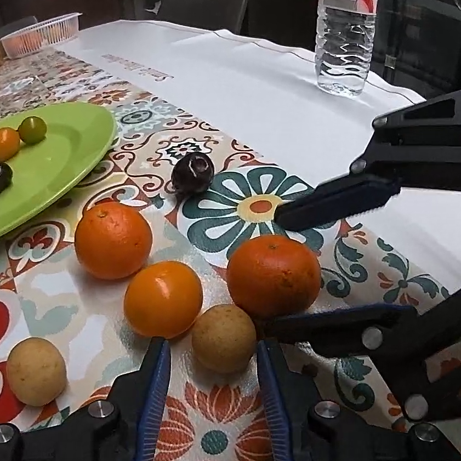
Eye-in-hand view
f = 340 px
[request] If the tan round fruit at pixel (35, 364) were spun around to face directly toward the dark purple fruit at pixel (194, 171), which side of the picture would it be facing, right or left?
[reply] right
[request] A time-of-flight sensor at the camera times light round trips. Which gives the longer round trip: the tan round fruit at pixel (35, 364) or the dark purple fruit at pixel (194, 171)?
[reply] the dark purple fruit
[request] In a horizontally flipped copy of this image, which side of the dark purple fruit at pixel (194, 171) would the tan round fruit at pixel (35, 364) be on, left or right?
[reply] right
